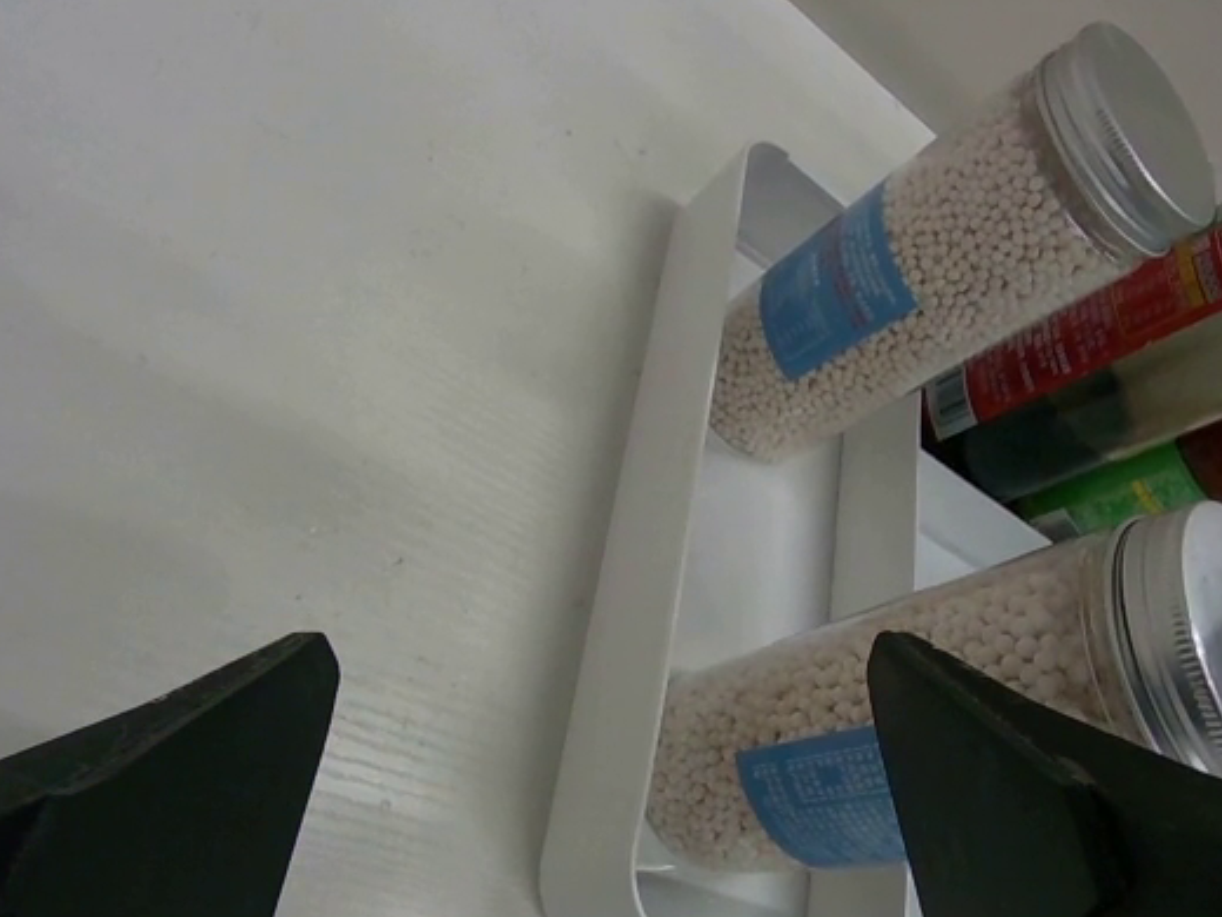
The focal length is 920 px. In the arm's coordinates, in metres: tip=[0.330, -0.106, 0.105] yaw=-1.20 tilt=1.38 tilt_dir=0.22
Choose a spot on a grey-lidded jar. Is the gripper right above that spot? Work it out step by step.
Grey-lidded jar: at (1079, 172)
Going straight down, the gripper lands at: (377, 758)
Error right in the image: about 0.097 m
Error up in the image: about 0.123 m
Image right, in the arm's axes = (cos(yaw), sin(yaw)) = (cos(-1.20), sin(-1.20)) = (0.362, -0.932)
Image up, in the arm's axes = (-sin(yaw), cos(yaw)) = (0.932, 0.362)
Move = error right * image right + error up * image up = 0.097 * (0.362, -0.932) + 0.123 * (0.932, 0.362) = (0.150, -0.046) m
Target = tip + move = (0.330, -0.106) + (0.150, -0.046) = (0.480, -0.152) m
Length of the move = sqrt(0.150^2 + (-0.046)^2) = 0.157 m
Lined up (within 0.02 m)? 0.157 >= 0.02, so no
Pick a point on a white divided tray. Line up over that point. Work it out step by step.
White divided tray: at (734, 551)
Going straight down, the gripper lands at: (377, 758)
Error right in the image: about 0.113 m
Error up in the image: about 0.085 m
Image right, in the arm's axes = (cos(yaw), sin(yaw)) = (cos(-1.20), sin(-1.20)) = (0.362, -0.932)
Image up, in the arm's axes = (-sin(yaw), cos(yaw)) = (0.932, 0.362)
Move = error right * image right + error up * image up = 0.113 * (0.362, -0.932) + 0.085 * (0.932, 0.362) = (0.120, -0.075) m
Target = tip + move = (0.330, -0.106) + (0.120, -0.075) = (0.450, -0.181) m
Length of the move = sqrt(0.120^2 + (-0.075)^2) = 0.142 m
Lined up before moving (within 0.02 m)? 0.142 >= 0.02, so no
